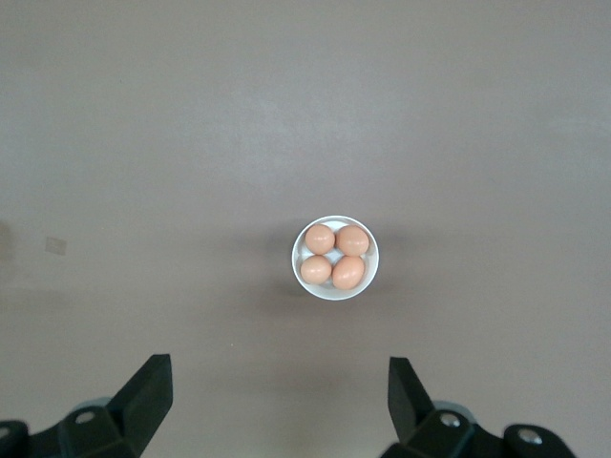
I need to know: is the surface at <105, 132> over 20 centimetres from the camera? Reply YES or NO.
YES
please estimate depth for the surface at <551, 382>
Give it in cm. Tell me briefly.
Looks like 59.1 centimetres.
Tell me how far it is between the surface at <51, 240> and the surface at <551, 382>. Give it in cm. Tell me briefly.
Looks like 81.3 centimetres.
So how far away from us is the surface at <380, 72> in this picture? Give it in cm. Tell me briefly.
Close to 51.9 centimetres.
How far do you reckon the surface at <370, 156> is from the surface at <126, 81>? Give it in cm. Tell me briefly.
About 36.3 centimetres, straight-line.
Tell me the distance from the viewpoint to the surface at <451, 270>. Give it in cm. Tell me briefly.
Roughly 56.3 centimetres from the viewpoint.
